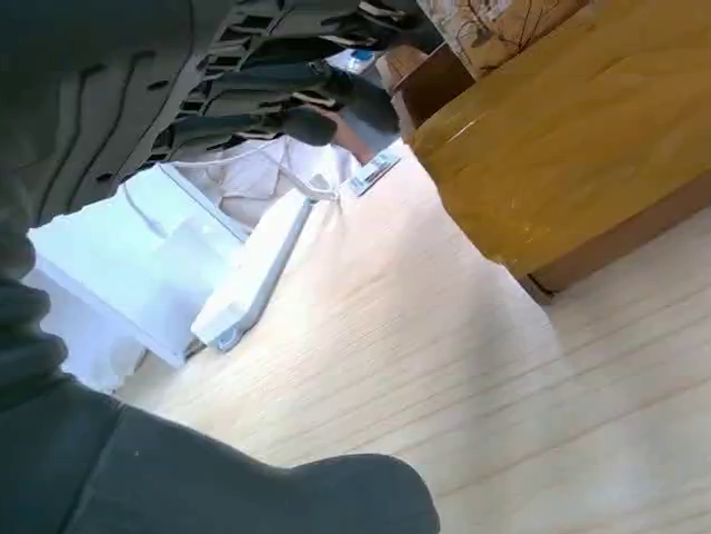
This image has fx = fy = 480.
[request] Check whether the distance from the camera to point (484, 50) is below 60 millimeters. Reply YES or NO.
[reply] NO
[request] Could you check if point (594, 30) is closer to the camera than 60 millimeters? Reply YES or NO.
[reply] NO
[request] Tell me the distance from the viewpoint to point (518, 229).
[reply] ~139 millimeters
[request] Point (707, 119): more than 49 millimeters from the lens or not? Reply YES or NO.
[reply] YES
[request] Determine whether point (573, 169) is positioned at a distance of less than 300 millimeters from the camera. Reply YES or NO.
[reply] YES
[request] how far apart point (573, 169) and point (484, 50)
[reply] ~40 millimeters
